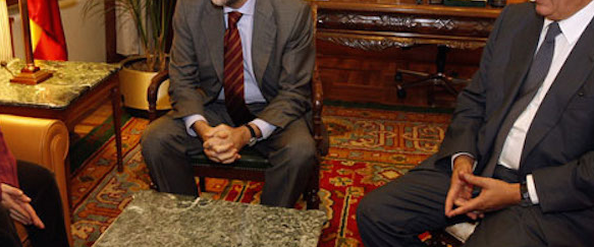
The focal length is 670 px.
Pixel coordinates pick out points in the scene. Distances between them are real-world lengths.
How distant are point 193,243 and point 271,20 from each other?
113cm

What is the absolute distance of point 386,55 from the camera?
5595mm

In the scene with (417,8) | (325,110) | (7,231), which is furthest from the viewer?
(325,110)

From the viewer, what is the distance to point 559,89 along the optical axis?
2.06m

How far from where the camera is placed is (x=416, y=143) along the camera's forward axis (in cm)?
392

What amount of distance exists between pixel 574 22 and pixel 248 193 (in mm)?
1735

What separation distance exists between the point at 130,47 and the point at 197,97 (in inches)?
102

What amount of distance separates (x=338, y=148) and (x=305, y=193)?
1066 mm

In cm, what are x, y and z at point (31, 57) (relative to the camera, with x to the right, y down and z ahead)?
(-125, -31, 307)

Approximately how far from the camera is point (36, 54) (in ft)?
12.8

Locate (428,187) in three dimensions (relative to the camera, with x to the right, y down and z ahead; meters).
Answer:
(0.43, 0.21, 2.27)

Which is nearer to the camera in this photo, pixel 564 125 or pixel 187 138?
pixel 564 125

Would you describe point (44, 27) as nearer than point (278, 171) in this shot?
No

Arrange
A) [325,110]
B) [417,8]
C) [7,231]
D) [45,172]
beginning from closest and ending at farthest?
[7,231], [45,172], [417,8], [325,110]

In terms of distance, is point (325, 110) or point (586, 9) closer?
point (586, 9)

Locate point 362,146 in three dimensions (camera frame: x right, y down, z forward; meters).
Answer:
(0.37, 0.13, 3.86)

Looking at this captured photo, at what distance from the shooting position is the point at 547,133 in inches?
81.8

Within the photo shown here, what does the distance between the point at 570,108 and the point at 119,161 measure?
7.49ft

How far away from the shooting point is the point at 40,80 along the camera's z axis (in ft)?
10.0

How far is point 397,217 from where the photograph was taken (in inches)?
88.0

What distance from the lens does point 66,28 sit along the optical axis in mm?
4445

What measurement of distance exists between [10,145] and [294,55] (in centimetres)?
118

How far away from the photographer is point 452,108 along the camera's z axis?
4496 millimetres
